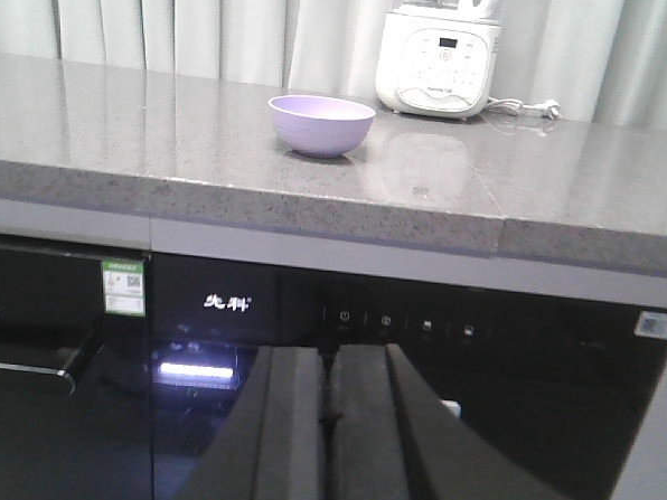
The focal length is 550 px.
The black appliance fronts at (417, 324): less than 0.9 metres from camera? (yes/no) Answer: yes
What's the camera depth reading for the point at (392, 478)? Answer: 0.082 metres
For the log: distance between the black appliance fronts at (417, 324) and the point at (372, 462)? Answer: 0.562 metres
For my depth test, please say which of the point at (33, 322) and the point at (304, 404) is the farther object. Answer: the point at (33, 322)
